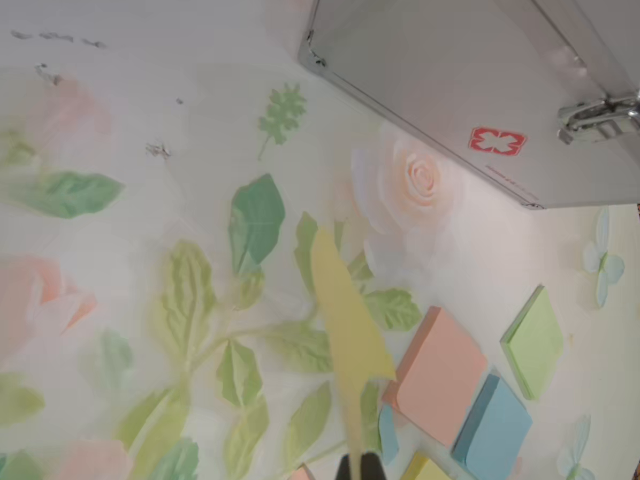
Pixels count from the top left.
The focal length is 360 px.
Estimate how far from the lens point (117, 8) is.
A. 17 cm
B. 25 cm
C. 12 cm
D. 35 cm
A
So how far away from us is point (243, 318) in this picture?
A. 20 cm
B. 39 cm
A
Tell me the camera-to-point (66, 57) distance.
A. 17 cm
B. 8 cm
A
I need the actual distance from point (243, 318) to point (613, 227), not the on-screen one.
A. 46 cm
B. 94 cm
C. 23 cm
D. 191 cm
A
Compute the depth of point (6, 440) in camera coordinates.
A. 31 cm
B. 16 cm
B
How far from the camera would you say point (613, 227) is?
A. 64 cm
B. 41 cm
B
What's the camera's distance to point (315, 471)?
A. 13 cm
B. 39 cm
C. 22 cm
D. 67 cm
C
